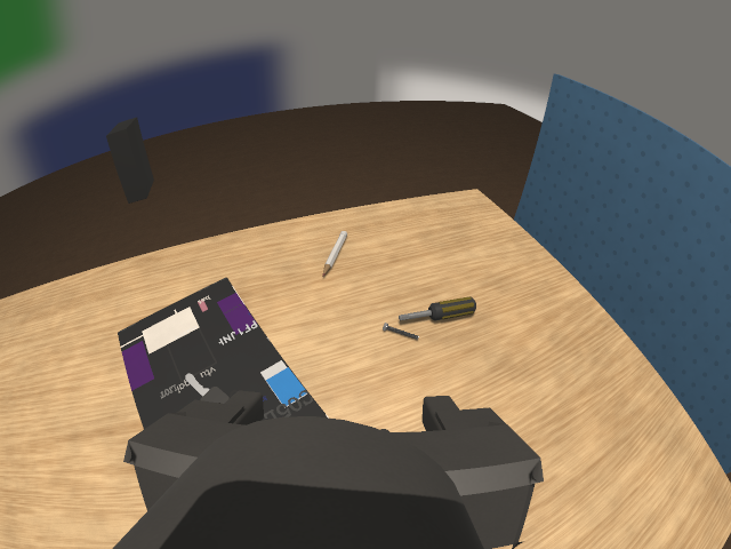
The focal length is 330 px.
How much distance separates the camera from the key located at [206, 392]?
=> Around 25.8 cm.
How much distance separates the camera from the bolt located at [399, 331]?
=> Around 32.9 cm.
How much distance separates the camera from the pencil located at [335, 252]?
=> Around 41.1 cm.
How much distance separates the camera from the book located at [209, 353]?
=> Around 29.2 cm.
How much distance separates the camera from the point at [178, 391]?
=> Around 25.9 cm.
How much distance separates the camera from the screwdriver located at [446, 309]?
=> Around 33.5 cm.
